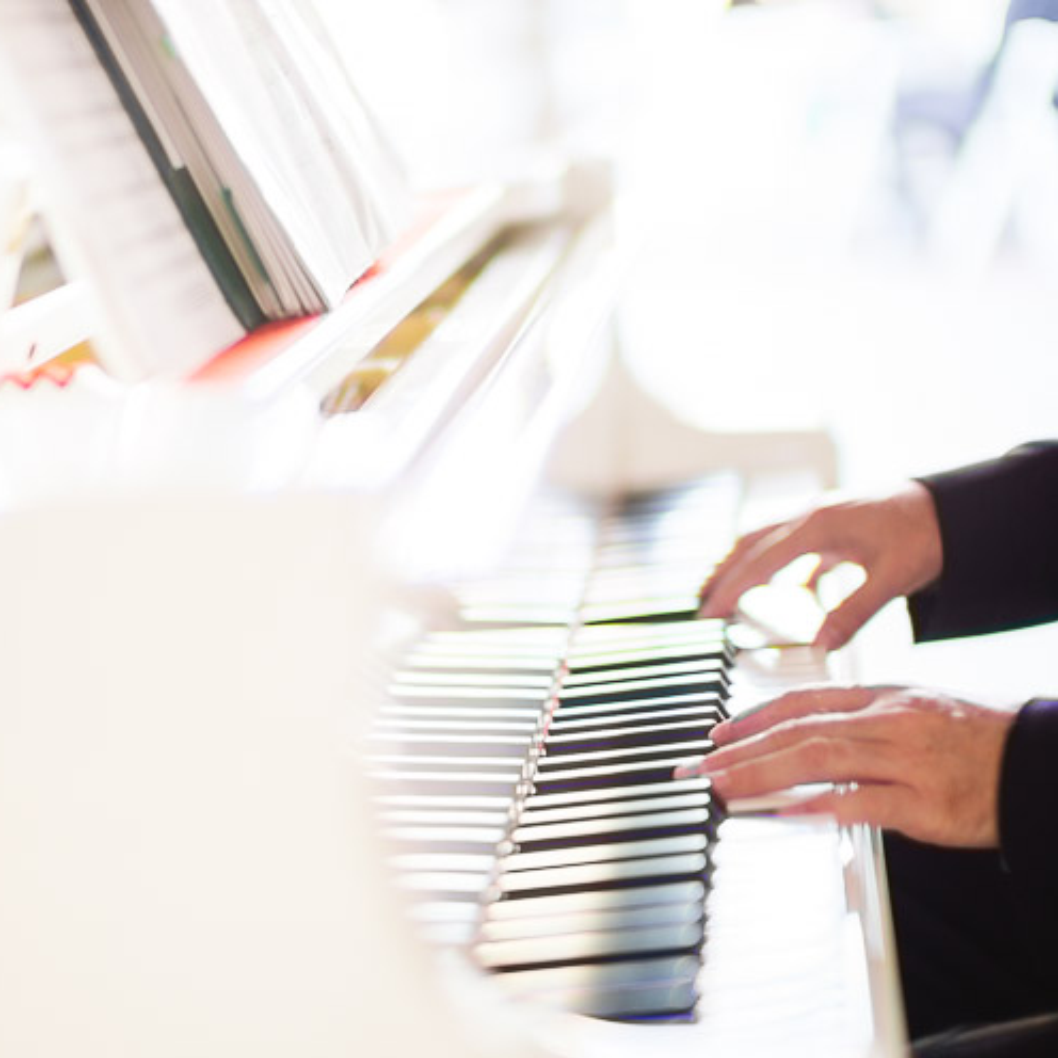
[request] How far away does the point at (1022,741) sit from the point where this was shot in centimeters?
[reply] 103.4 centimeters
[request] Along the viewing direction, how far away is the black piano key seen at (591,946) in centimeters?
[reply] 106.9 centimeters
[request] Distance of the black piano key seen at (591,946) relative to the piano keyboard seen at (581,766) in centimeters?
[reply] 16.1 centimeters
